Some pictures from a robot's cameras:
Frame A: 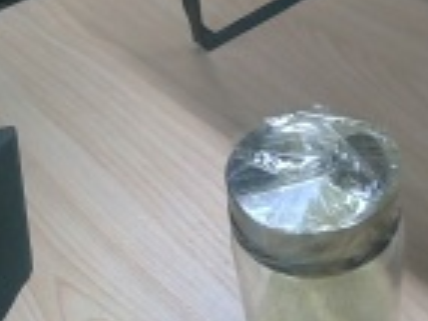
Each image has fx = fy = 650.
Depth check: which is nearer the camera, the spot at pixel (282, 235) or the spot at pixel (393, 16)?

spot at pixel (282, 235)

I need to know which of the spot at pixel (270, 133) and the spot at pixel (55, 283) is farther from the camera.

spot at pixel (55, 283)

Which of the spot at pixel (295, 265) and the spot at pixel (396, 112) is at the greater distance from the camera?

spot at pixel (396, 112)

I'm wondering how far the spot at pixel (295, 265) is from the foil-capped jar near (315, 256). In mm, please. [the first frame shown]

10

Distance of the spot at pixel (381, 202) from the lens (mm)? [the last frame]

234

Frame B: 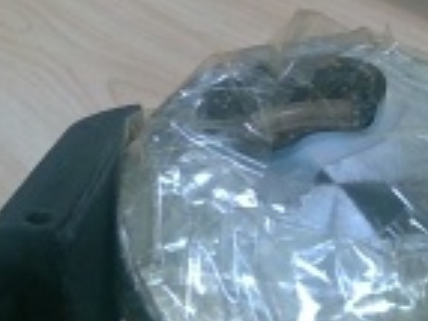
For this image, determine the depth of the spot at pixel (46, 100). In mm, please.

311

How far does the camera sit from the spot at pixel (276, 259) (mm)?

79

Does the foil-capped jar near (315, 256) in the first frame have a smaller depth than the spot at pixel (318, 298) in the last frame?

No.

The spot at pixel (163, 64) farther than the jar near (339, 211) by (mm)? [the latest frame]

240

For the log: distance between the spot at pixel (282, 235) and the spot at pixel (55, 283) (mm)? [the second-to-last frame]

191

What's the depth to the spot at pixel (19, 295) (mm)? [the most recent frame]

75

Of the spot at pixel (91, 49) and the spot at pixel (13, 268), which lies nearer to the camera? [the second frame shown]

spot at pixel (13, 268)

